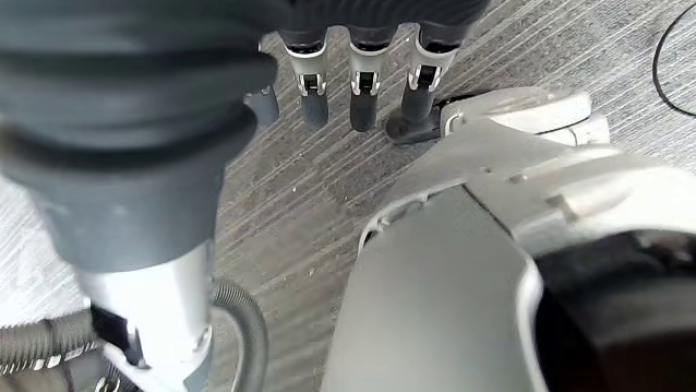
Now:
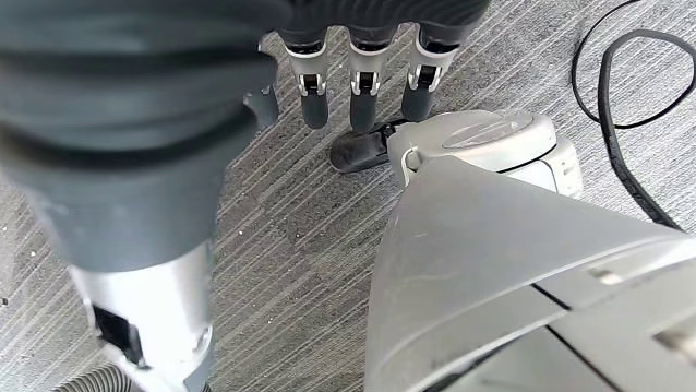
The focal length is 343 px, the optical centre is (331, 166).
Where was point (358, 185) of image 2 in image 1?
[409, 157]
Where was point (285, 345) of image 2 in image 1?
[322, 296]
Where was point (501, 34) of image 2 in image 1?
[576, 18]
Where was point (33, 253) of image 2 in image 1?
hidden
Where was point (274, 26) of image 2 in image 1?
on the gripper
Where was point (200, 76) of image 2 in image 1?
on the gripper
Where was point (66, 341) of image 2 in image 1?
hidden
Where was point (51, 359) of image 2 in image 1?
hidden
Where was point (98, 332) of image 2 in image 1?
on the gripper
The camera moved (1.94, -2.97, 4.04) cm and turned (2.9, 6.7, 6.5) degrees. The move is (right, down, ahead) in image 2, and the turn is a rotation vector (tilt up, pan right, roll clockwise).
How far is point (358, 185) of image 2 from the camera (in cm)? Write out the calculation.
Same point in image 1: (409, 157)
Lens distortion: small
With the camera's turn undone = (409, 157) rotated by (-2.9, -6.7, -6.5) degrees = (367, 168)
Parallax in y = 168 − 185 = -17 px
Pixels from centre = 168 − 166 = 2 px
Depth = (focal length × move down − pixels from centre × move ahead) ÷ parallax = (343 × (-2.97) − 2 × 4.04) ÷ (-17) = (-1018.71 − 8.08) ÷ (-17) = -1026.79 ÷ (-17) = 60.4 cm
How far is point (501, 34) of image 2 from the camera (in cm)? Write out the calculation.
Same point in image 1: (576, 18)
Lens distortion: small
With the camera's turn undone = (576, 18) rotated by (-2.9, -6.7, -6.5) degrees = (500, 25)
Parallax in y = 25 − 34 = -9 px, too small to triangulate
Depth ≈ 53.7 cm
